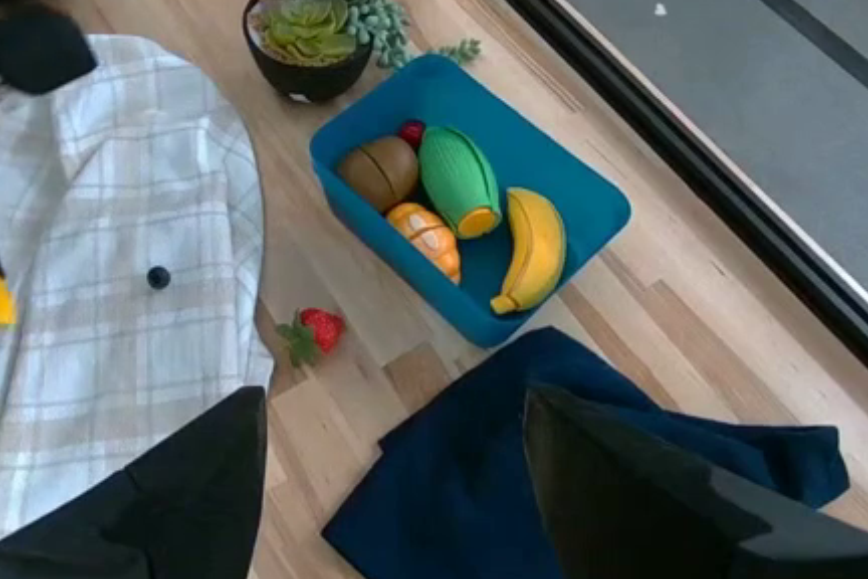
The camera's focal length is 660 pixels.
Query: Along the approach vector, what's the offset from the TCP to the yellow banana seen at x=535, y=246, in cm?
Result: 33 centimeters
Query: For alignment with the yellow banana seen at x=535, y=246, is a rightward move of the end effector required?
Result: yes
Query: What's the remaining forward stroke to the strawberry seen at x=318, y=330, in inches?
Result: 11 inches
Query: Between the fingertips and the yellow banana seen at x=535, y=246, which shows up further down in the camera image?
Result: the fingertips
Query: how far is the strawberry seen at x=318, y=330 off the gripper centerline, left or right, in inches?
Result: left 1 inch
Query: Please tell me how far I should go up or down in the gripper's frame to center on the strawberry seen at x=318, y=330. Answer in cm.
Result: down 11 centimeters
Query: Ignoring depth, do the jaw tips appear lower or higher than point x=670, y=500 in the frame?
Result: higher
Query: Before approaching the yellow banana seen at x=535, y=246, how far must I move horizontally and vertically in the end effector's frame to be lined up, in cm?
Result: right 12 centimeters; down 6 centimeters
